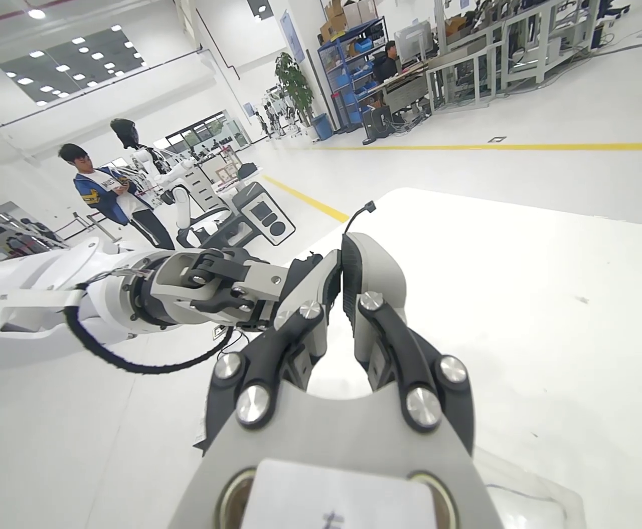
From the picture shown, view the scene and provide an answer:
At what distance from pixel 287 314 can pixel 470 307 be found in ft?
1.114

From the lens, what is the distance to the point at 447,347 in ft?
1.007

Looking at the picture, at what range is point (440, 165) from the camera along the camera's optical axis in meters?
2.253

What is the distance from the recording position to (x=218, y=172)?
8.791 feet

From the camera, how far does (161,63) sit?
196.98 inches

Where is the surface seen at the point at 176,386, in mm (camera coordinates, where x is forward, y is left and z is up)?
(1328, 971, -828)

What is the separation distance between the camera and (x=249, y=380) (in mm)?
62

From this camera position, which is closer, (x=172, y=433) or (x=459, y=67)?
(x=172, y=433)

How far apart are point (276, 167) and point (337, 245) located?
14.732 ft

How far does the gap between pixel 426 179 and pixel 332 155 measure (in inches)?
87.11

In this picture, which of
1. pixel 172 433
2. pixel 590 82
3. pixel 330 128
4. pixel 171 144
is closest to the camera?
pixel 172 433

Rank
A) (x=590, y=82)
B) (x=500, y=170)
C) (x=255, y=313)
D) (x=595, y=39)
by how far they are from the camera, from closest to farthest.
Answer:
(x=255, y=313), (x=500, y=170), (x=590, y=82), (x=595, y=39)

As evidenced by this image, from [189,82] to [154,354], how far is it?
6242 mm

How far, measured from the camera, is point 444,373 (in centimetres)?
6.5

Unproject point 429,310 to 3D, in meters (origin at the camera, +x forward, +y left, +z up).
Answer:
(0.359, -0.143, -0.101)

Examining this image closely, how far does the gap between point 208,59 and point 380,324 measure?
744.8 cm

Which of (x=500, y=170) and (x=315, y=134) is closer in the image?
(x=500, y=170)

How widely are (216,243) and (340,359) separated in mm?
250

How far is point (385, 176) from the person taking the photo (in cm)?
250.6

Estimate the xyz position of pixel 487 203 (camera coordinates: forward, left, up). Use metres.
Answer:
(0.502, -0.331, 0.100)

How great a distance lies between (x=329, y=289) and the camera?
4.03 inches

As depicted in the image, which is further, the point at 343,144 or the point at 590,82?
the point at 343,144

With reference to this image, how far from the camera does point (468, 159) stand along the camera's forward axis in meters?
2.126
